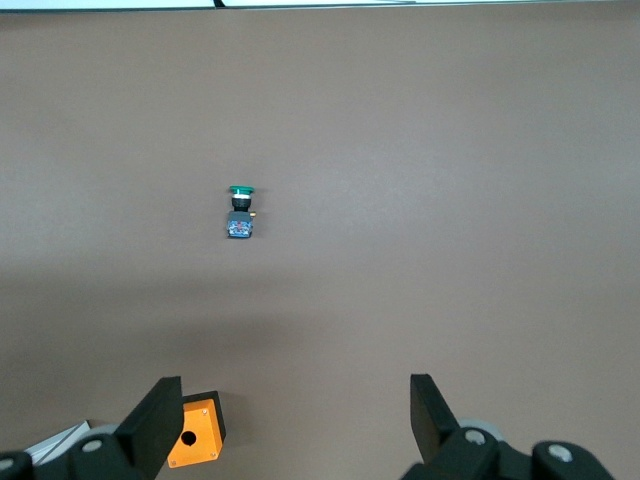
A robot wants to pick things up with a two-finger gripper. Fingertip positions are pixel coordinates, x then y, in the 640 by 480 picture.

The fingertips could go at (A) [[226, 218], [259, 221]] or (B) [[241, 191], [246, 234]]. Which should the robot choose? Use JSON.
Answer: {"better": "A", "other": "too_narrow"}

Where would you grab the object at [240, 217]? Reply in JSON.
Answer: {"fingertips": [[226, 210], [262, 214]]}

